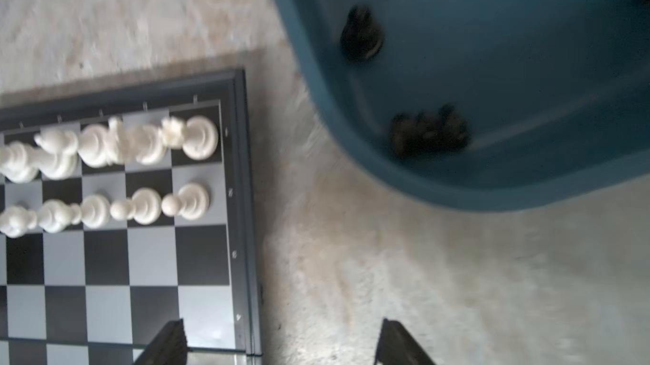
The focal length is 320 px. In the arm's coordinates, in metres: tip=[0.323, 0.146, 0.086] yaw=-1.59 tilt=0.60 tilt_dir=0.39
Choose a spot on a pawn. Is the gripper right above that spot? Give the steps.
Pawn: pixel (188, 205)
Going straight down, the gripper lands at: (313, 274)
Offset right in the picture ~ -0.054 m
Offset up in the picture ~ 0.034 m
Picture right, in the arm's axes = (cos(yaw), sin(yaw)) = (cos(-1.59), sin(-1.59)) = (-0.019, -1.000)
Picture up, in the arm's axes = (-sin(yaw), cos(yaw)) = (1.000, -0.019)
Move = offset right * picture right + offset up * picture up = -0.054 * (-0.019, -1.000) + 0.034 * (1.000, -0.019) = (0.035, 0.053) m
New position = tip + move = (0.323, 0.146) + (0.035, 0.053) = (0.358, 0.199) m
Length of the move = sqrt(0.035**2 + 0.053**2) = 0.064 m
Lined up (within 0.02 m)? 0.064 >= 0.02, so no
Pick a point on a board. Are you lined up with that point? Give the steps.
Board: pixel (26, 319)
Going straight down, the gripper lands at: (313, 274)
Offset right in the picture ~ -0.160 m
Offset up in the picture ~ -0.027 m
Picture right, in the arm's axes = (cos(yaw), sin(yaw)) = (cos(-1.59), sin(-1.59)) = (-0.019, -1.000)
Picture up, in the arm's axes = (-sin(yaw), cos(yaw)) = (1.000, -0.019)
Move = offset right * picture right + offset up * picture up = -0.160 * (-0.019, -1.000) + (-0.027) * (1.000, -0.019) = (-0.024, 0.161) m
New position = tip + move = (0.323, 0.146) + (-0.024, 0.161) = (0.299, 0.307) m
Length of the move = sqrt((-0.024)**2 + 0.161**2) = 0.163 m
Lined up (within 0.02 m)? 0.163 >= 0.02, so no
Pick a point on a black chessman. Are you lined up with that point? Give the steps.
Black chessman: pixel (425, 133)
Going straight down, the gripper lands at: (313, 274)
Offset right in the picture ~ 0.053 m
Offset up in the picture ~ 0.063 m
Picture right, in the arm's axes = (cos(yaw), sin(yaw)) = (cos(-1.59), sin(-1.59)) = (-0.019, -1.000)
Picture up, in the arm's axes = (-sin(yaw), cos(yaw)) = (1.000, -0.019)
Move = offset right * picture right + offset up * picture up = 0.053 * (-0.019, -1.000) + 0.063 * (1.000, -0.019) = (0.062, -0.054) m
New position = tip + move = (0.323, 0.146) + (0.062, -0.054) = (0.385, 0.092) m
Length of the move = sqrt(0.062**2 + (-0.054)**2) = 0.082 m
Lined up (within 0.02 m)? 0.082 >= 0.02, so no
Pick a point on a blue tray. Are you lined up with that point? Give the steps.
Blue tray: pixel (596, 86)
Going straight down, the gripper lands at: (313, 274)
Offset right in the picture ~ 0.121 m
Offset up in the picture ~ 0.080 m
Picture right, in the arm's axes = (cos(yaw), sin(yaw)) = (cos(-1.59), sin(-1.59)) = (-0.019, -1.000)
Picture up, in the arm's axes = (-sin(yaw), cos(yaw)) = (1.000, -0.019)
Move = offset right * picture right + offset up * picture up = 0.121 * (-0.019, -1.000) + 0.080 * (1.000, -0.019) = (0.078, -0.123) m
New position = tip + move = (0.323, 0.146) + (0.078, -0.123) = (0.401, 0.023) m
Length of the move = sqrt(0.078**2 + (-0.123)**2) = 0.146 m
Lined up (within 0.02 m)? 0.146 >= 0.02, so no
